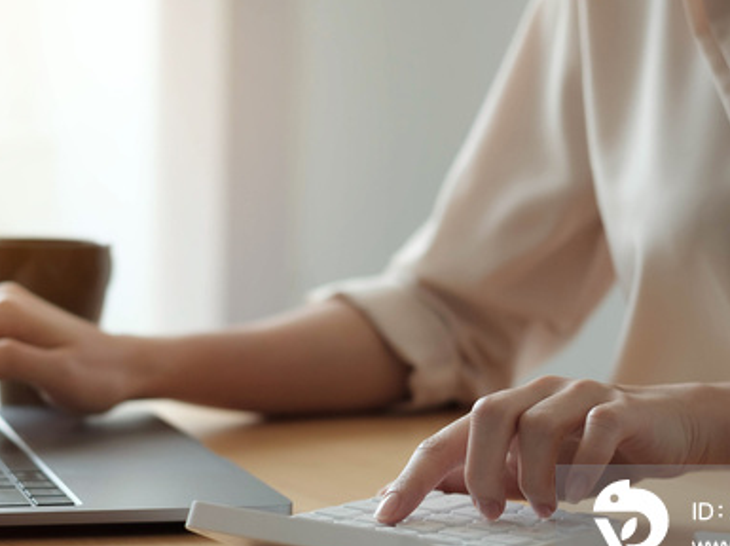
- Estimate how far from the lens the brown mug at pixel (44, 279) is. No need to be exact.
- approx. 103 centimetres
